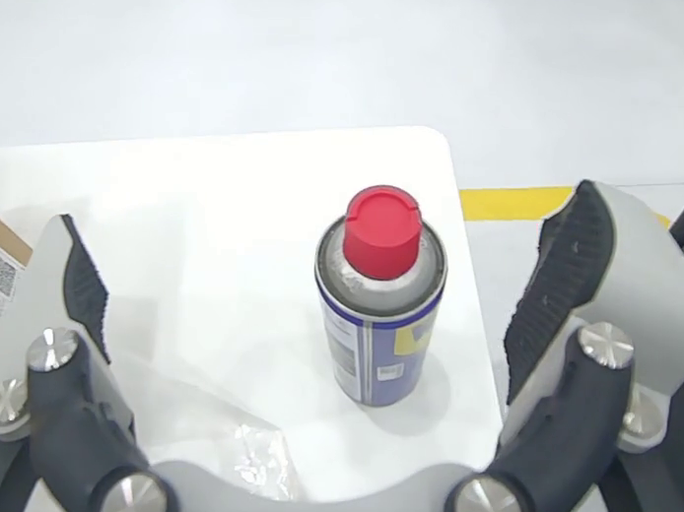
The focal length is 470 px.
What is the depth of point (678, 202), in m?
1.117
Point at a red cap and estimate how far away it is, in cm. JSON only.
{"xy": [383, 220], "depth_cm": 19.9}
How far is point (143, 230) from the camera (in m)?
0.446
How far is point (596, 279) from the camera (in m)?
0.080
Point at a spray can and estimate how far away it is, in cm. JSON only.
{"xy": [379, 260], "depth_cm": 20.0}
